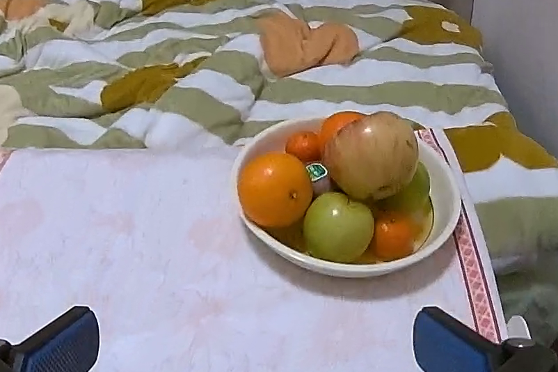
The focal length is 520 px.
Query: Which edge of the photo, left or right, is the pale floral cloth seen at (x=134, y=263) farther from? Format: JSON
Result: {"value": "right"}
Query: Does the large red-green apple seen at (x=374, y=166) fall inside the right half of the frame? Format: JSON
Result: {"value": "yes"}
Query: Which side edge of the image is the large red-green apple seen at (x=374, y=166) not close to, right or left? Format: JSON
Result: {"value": "left"}
